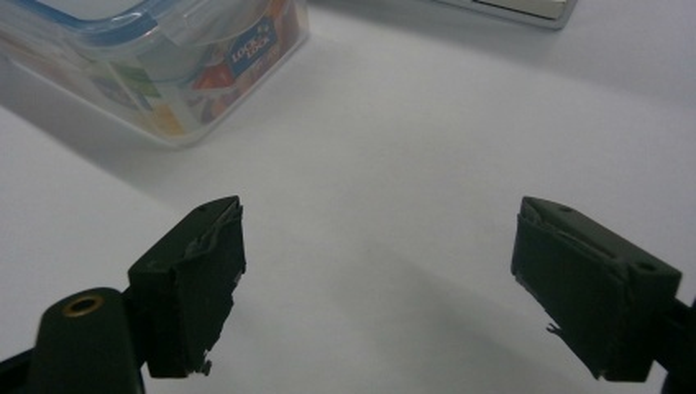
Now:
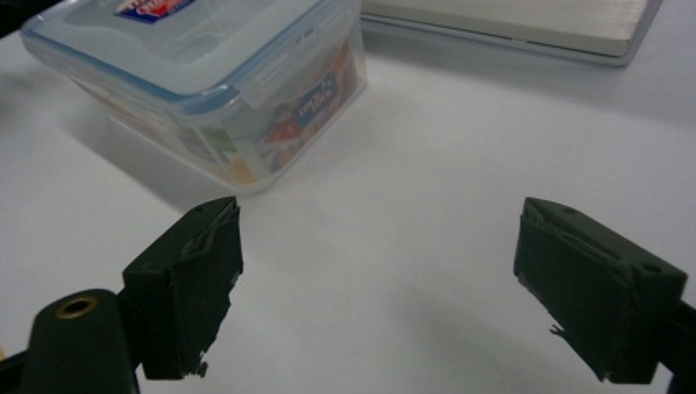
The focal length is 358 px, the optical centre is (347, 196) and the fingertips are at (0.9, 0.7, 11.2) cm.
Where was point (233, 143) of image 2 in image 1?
[156, 87]
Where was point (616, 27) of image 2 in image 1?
out of view
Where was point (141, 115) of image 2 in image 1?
[36, 46]
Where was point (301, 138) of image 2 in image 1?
[236, 87]
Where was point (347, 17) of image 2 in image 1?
out of view
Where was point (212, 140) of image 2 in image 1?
[130, 81]
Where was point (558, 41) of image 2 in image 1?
[500, 1]
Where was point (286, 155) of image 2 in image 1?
[219, 105]
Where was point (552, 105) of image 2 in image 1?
[491, 64]
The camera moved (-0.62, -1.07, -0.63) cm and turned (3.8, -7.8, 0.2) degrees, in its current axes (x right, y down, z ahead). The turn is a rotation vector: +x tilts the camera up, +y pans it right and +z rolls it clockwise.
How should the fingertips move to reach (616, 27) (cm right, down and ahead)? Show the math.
Match in image 1: out of view, so can't triangulate
Depth ~ 19.7 cm
Right of the camera ~ 15.0 cm
Down from the camera ~ -9.4 cm
From the fingertips = (right, down, depth) - fingertips = (15.0, -9.4, 19.7) - (0.9, 0.7, 11.2) = (14.1, -10.1, 8.5) cm
Between the fingers? no
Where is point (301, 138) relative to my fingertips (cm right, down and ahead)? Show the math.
Match in image 1: (236, 87)
Lens distortion: small
Corrected for the turn = (236, 87) rotated by (-3.8, 7.8, -0.2) degrees = (289, 116)
Parallax in y = 116 - 138 = -22 px
Pixels from centre = 116 - 196 = -80 px
Depth = (focal length * move down - pixels from centre * move ahead) / parallax = (358 * (-1.07) - (-80) * (-0.63)) / (-22) = (-383.06 - 50.4) / (-22) = -433.46 / (-22) = 19.7 cm
Right of the camera = (x - centre x) * depth / focal length = (301 - 347) * 19.7 / 358 = -2.5 cm
Down from the camera = (y - centre y) * depth / focal length = (138 - 196) * 19.7 / 358 = -3.2 cm
From the fingertips = (right, down, depth) - fingertips = (-2.5, -3.2, 19.7) - (0.9, 0.7, 11.2) = (-3.4, -3.9, 8.5) cm
Between the fingers? no
